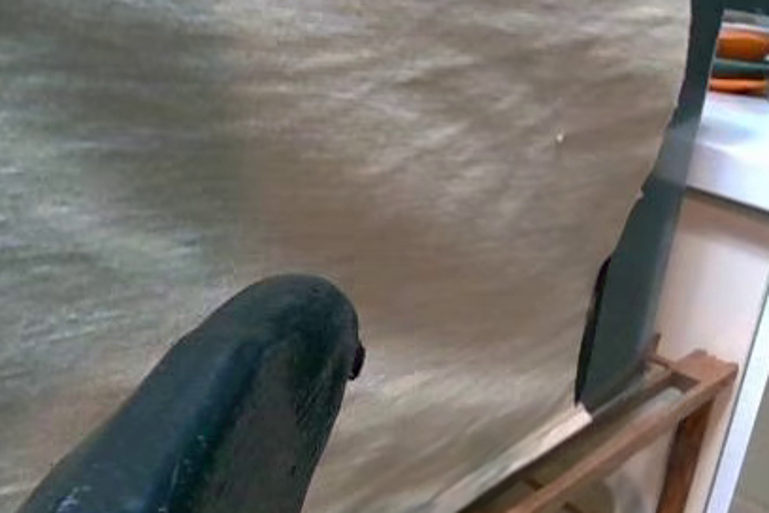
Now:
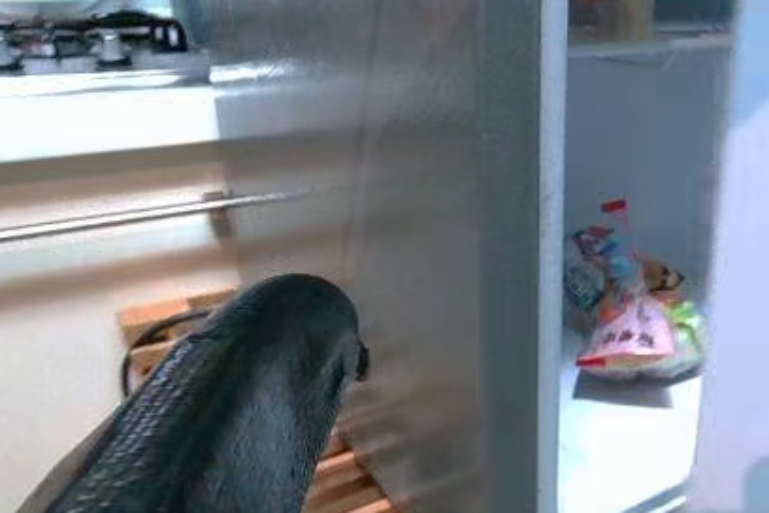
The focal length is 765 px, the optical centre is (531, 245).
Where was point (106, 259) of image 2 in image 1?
out of view
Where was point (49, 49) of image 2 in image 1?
out of view
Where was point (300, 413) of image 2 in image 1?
on the gripper
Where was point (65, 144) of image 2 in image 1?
out of view
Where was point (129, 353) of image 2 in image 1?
out of view
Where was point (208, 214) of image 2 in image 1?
out of view
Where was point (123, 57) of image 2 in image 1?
out of view
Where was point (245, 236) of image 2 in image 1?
out of view
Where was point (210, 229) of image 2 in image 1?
out of view
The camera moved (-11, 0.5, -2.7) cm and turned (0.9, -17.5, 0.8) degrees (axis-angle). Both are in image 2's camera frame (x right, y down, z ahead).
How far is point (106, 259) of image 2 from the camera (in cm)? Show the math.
Match in image 1: out of view, so can't triangulate
Depth ≈ 59.5 cm
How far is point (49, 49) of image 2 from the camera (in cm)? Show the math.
Match in image 1: out of view, so can't triangulate
Depth ≈ 66.1 cm
